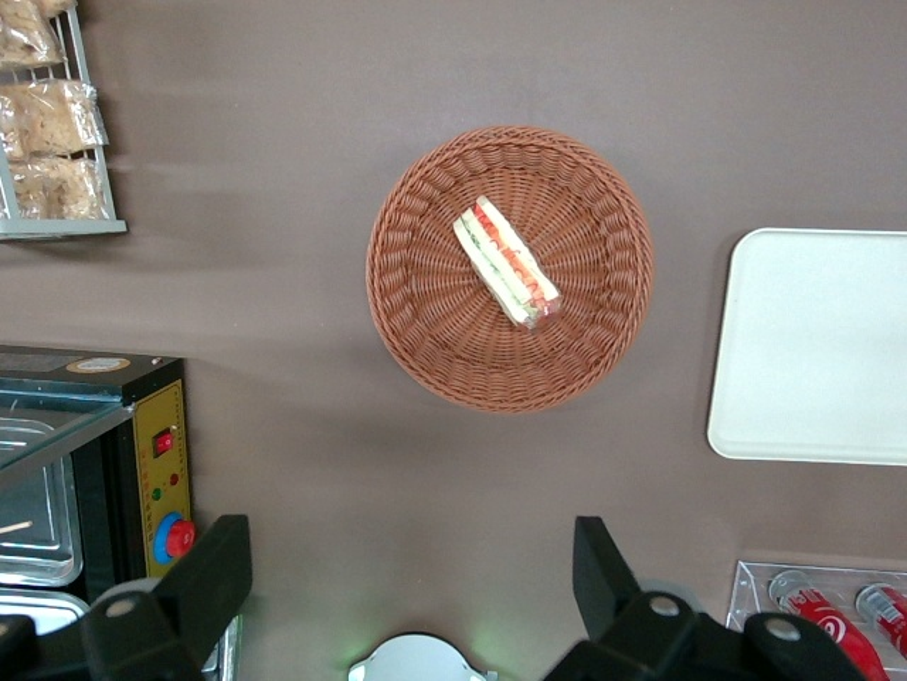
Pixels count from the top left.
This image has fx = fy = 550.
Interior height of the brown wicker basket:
4.7 cm
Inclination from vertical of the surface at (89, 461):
79°
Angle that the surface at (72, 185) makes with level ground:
8°
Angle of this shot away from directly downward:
13°
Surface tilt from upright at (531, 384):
42°
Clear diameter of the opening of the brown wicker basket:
27.5 cm
